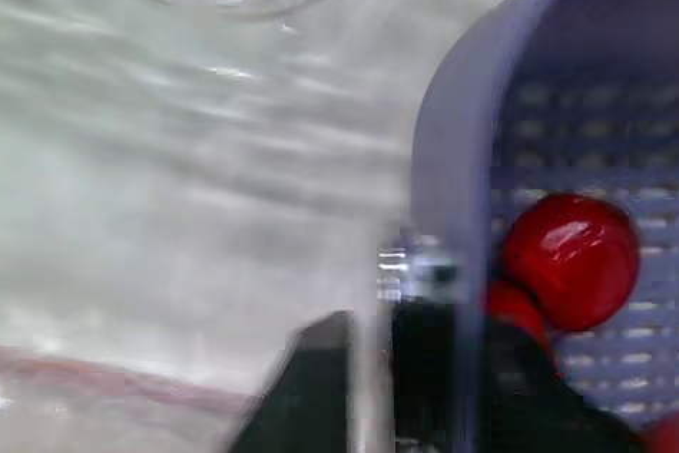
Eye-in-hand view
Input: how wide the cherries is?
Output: Approximately 1.0 inches.
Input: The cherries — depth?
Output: I'd say 4.6 inches.
